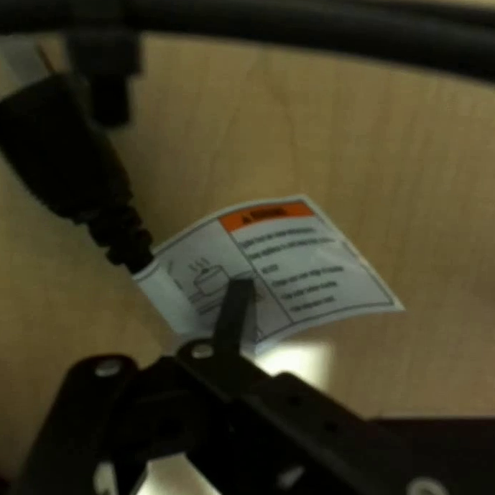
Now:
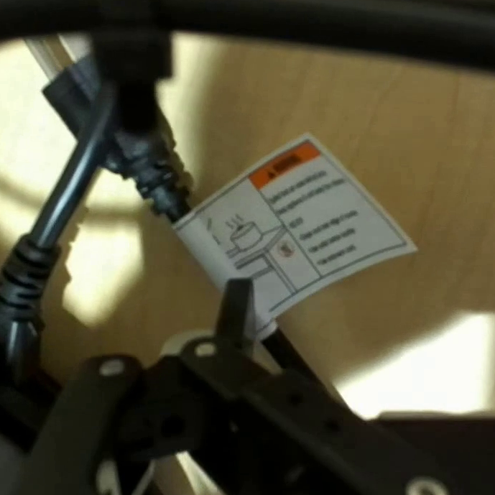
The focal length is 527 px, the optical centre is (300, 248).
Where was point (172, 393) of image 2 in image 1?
on the gripper
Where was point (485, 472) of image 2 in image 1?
on the gripper
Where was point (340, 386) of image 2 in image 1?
hidden
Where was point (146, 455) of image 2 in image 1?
on the gripper
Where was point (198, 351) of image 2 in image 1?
on the gripper
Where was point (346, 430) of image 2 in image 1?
on the gripper
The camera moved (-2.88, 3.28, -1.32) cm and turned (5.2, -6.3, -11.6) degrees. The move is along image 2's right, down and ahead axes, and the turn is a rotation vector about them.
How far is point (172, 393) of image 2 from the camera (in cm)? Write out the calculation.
In image 1: it moves with the camera, so can't triangulate
Depth by eye ~ 11.1 cm
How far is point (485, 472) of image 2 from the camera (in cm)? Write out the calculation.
In image 1: it moves with the camera, so can't triangulate
Depth by eye ~ 8.3 cm
